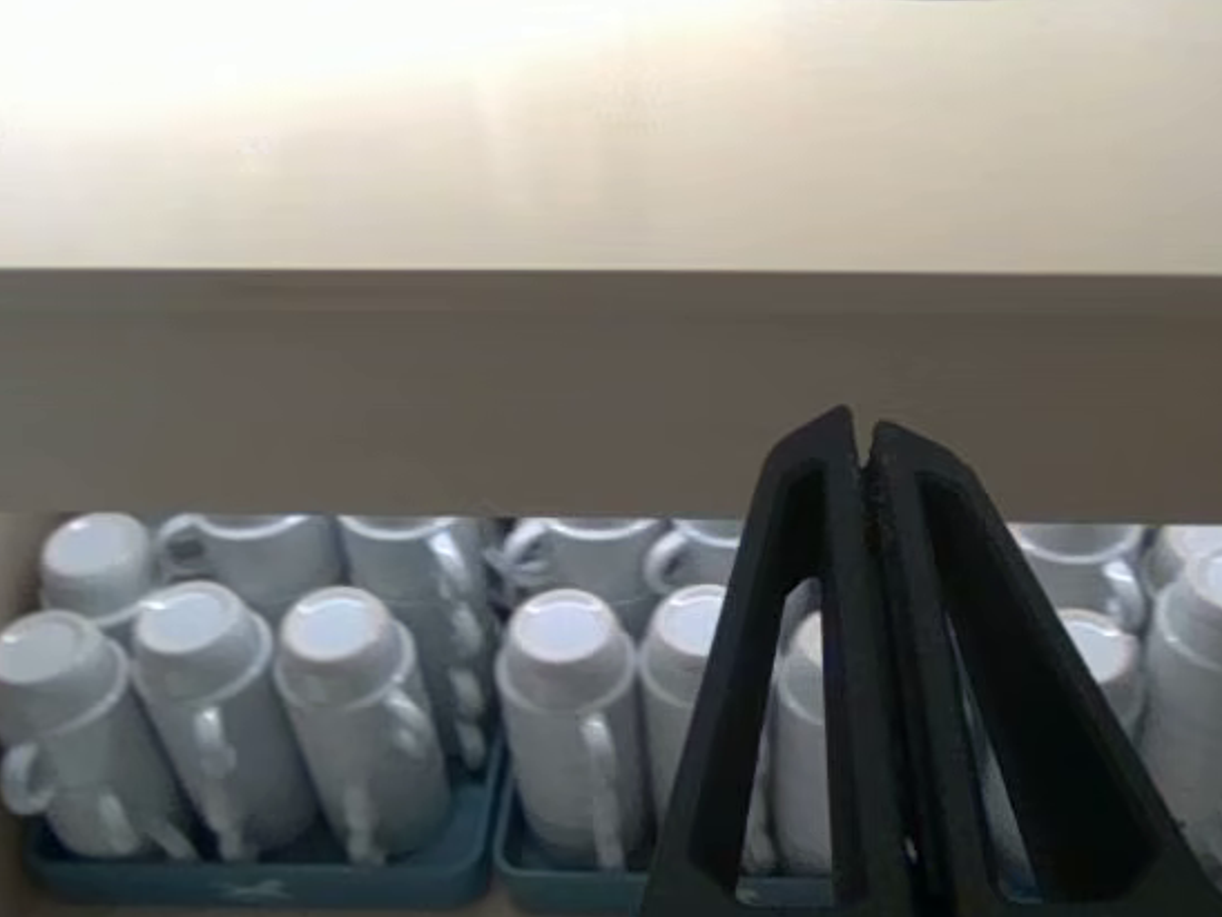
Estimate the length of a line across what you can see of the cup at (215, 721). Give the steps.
Actual size ≈ 6.6 cm
Edge pixels: (160, 737), (280, 704)
Apparent size = √((280 - 160)² + (737 - 704)²) = 124 px
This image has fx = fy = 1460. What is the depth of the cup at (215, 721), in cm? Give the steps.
Distance = focal length × actual size / apparent size = 1460 × 6.6 / 124 = 77.7 cm
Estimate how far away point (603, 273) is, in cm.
41.8
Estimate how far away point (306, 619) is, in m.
0.771
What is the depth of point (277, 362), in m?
0.445
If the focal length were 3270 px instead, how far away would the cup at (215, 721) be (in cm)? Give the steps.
Distance = focal length × actual size / apparent size = 3270 × 6.6 / 124 = 174.0 cm
